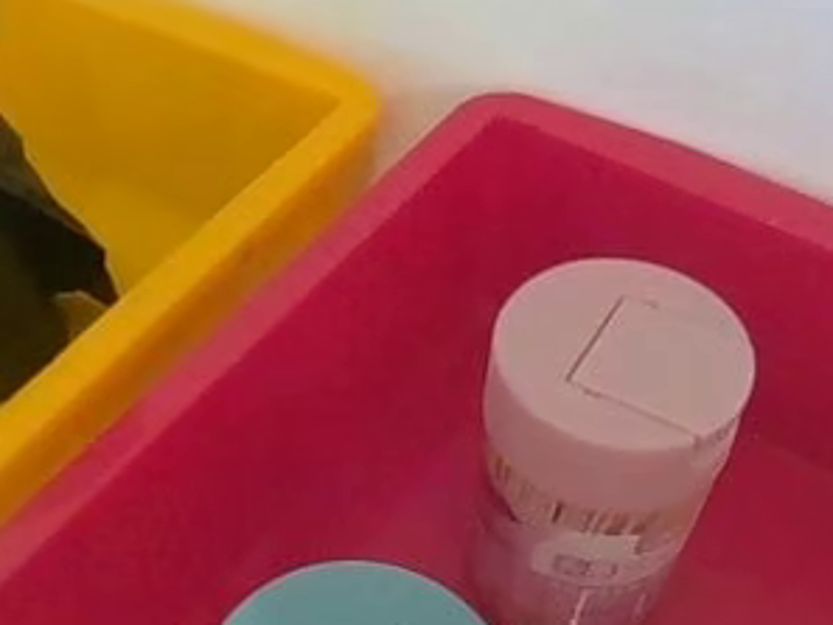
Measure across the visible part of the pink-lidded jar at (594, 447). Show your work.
True size ≈ 4.5 cm
Edge pixels: (483, 429), (721, 469)
Size in pixels = √((721 − 483)² + (469 − 429)²) = 241 px
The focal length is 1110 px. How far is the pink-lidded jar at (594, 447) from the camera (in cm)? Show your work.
Depth = focal length × true size ÷ size in pixels = 1110 × 4.5 ÷ 241 = 20.7 cm
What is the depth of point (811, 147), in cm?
26.2
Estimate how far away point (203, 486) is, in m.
0.238
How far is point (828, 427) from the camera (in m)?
0.275
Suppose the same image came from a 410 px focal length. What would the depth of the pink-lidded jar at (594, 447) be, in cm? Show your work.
Depth = focal length × true size ÷ size in pixels = 410 × 4.5 ÷ 241 = 7.7 cm
